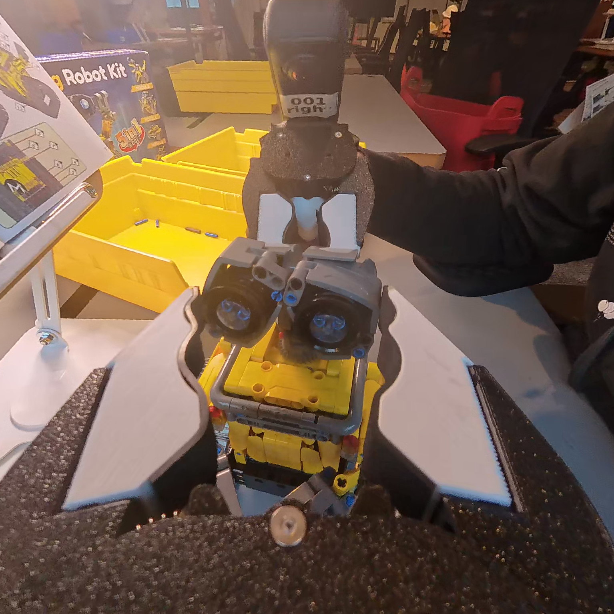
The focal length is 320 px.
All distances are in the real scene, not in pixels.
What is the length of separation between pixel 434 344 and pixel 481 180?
36.0 centimetres

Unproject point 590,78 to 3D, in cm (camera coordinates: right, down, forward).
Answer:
(262.3, -209.2, 319.2)

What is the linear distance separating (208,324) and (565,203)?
388mm

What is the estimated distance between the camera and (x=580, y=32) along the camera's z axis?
0.989 m

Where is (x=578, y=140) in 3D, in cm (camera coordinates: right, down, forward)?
(26.6, -16.1, 33.5)

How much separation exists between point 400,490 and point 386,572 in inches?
0.96

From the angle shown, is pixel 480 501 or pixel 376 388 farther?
pixel 376 388

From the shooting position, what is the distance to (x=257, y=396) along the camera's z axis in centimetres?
17.1

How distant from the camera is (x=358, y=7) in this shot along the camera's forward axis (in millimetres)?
4404

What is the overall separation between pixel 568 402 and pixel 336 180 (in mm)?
304

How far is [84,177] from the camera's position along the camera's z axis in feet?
0.892

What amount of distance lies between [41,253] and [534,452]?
0.904 ft

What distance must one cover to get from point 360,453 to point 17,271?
22.6cm

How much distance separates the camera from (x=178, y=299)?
11.9 cm

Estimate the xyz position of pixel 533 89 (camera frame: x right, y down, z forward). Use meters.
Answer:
(0.718, -0.685, 1.090)

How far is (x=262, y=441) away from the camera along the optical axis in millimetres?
186

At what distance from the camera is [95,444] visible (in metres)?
0.066

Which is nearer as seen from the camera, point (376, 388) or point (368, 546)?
point (368, 546)

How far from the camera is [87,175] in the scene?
0.909 ft

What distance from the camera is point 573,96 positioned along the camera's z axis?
313.4 cm
